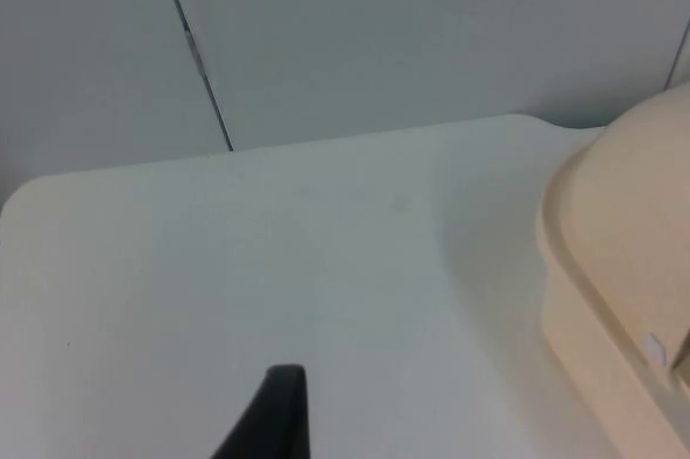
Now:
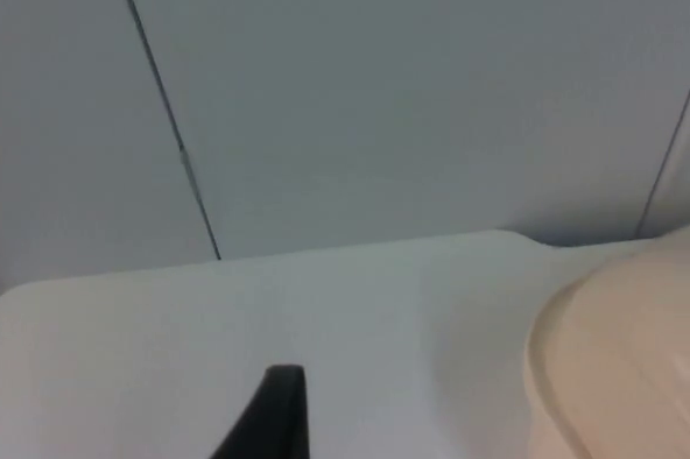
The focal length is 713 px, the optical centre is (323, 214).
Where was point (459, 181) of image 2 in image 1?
[472, 61]
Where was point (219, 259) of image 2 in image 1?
[231, 149]
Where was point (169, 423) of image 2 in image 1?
[188, 304]
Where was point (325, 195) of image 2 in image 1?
[335, 79]
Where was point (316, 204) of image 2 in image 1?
[326, 89]
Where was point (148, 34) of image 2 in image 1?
out of view
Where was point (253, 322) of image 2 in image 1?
[266, 209]
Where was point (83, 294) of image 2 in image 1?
[97, 187]
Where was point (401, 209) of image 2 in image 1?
[412, 93]
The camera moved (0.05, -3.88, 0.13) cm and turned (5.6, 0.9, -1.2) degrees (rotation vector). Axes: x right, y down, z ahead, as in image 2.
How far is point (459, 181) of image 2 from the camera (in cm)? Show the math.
In image 1: (472, 61)
Lens distortion: small
Without the rotation = (472, 61) rotated by (-5.6, -0.9, 1.2) degrees = (460, 136)
Shift in y = 136 - 181 = -45 px
Pixels from centre = 136 - 214 = -78 px
Depth = (focal length · move down - pixels from centre · move ahead) / shift = (713 · (-3.88) - (-78) · 0.13) / (-45) = (-2766.44 - (-10.14)) / (-45) = -2756.3 / (-45) = 61.3 cm
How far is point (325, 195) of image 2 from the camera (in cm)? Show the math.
In image 1: (335, 79)
Lens distortion: small
Without the rotation = (335, 79) rotated by (-5.6, -0.9, 1.2) degrees = (326, 150)
Shift in y = 150 - 195 = -45 px
Pixels from centre = 150 - 214 = -64 px
Depth = (focal length · move down - pixels from centre · move ahead) / shift = (713 · (-3.88) - (-64) · 0.13) / (-45) = (-2766.44 - (-8.32)) / (-45) = -2758.12 / (-45) = 61.3 cm
